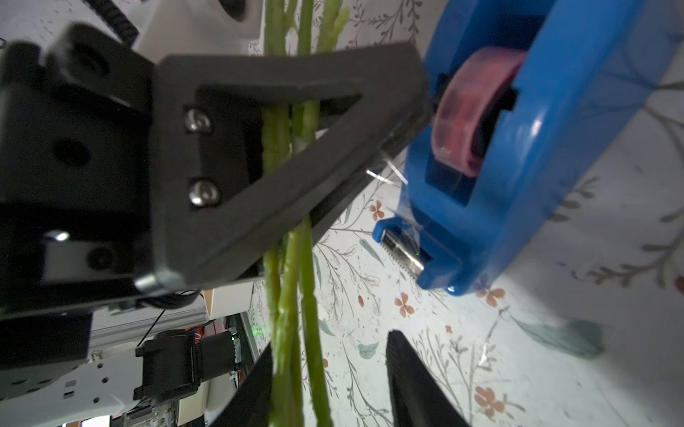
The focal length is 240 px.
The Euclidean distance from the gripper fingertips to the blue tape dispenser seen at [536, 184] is 3.4 inches.
